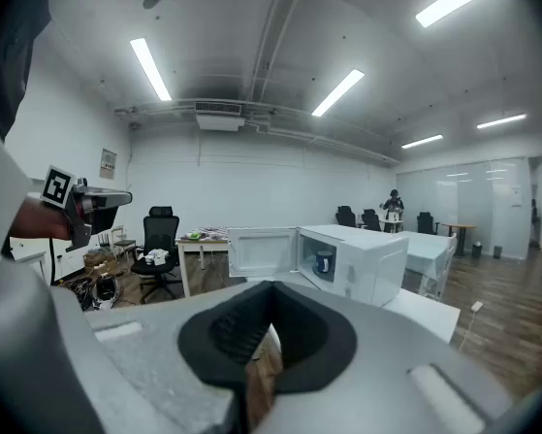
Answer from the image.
Camera distance of the dark cup? Answer 'null' if you can't see it. Looks like 67 cm.
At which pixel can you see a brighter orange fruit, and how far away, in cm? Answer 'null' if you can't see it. null
Can you estimate how far the spot at pixel column 266, row 169 is from the spot at pixel column 142, row 208? Roughly 334 cm.
